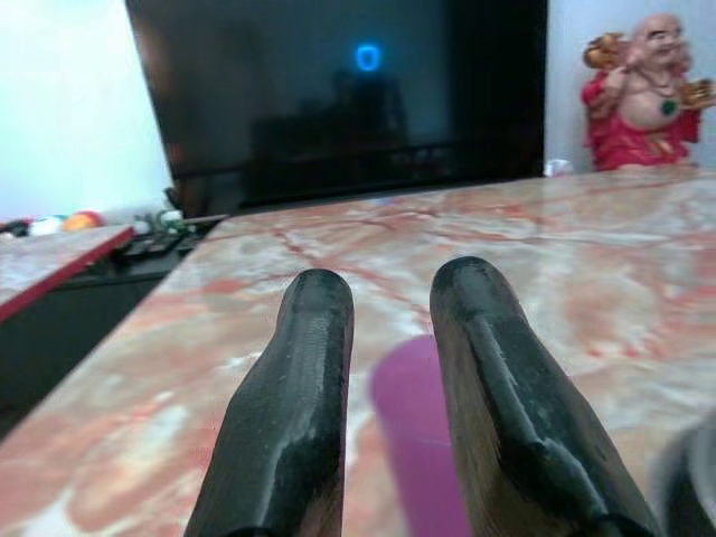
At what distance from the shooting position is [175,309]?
1.620 feet

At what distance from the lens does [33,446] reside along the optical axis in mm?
305

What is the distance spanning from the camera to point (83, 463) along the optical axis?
28.4 cm

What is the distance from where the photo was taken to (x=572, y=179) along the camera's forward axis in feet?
2.720

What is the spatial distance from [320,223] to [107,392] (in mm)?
455

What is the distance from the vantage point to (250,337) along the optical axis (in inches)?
16.20

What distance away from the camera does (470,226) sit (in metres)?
0.633

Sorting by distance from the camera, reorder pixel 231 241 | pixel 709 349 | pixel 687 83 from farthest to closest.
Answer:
1. pixel 687 83
2. pixel 231 241
3. pixel 709 349

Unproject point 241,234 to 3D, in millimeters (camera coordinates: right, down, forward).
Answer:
(-202, -54, 753)

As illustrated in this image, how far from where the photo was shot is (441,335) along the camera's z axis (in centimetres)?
9.7

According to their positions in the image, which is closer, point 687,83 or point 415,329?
point 415,329

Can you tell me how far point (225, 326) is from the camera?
0.440 metres

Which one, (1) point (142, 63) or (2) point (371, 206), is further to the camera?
(1) point (142, 63)

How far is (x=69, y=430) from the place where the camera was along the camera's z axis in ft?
1.040

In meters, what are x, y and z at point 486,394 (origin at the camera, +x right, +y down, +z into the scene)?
(0.018, 0.018, 0.064)

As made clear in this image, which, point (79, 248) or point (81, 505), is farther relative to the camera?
point (79, 248)

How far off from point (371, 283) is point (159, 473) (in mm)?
279

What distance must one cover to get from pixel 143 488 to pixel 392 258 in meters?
0.366

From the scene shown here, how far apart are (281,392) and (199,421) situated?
27.9cm

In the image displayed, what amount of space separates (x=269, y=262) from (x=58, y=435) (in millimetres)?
325

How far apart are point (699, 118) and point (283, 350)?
4.880 ft

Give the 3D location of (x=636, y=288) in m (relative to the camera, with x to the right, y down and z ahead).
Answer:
(0.251, 0.020, 0.408)

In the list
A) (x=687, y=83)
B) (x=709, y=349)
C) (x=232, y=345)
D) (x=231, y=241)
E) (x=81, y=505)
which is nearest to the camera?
(x=81, y=505)
